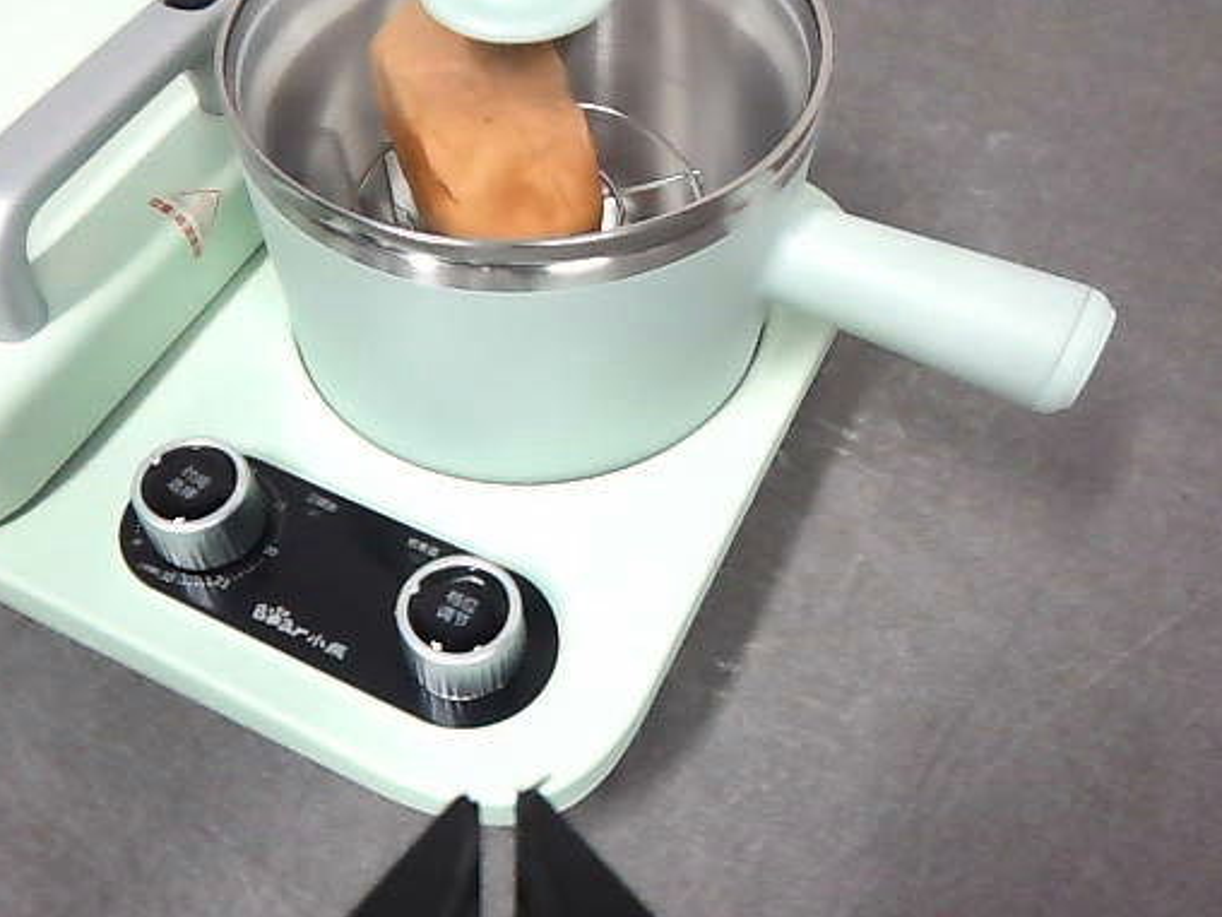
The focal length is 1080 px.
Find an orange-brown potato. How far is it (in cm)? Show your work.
Position in the image: (482, 126)
Opposite edges: (398, 151), (568, 90)
Apparent size = sqrt((568 - 398)^2 + (151 - 90)^2) = 181 px
Real size ≈ 4.8 cm
Depth = focal length * real size / apparent size = 1080 * 4.8 / 181 = 28.6 cm
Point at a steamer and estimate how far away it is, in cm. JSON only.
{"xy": [523, 359], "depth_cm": 27.3}
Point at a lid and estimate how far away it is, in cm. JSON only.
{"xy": [713, 90], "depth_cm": 31.7}
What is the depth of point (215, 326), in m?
0.357
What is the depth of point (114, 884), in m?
0.321
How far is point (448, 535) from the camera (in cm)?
31.3
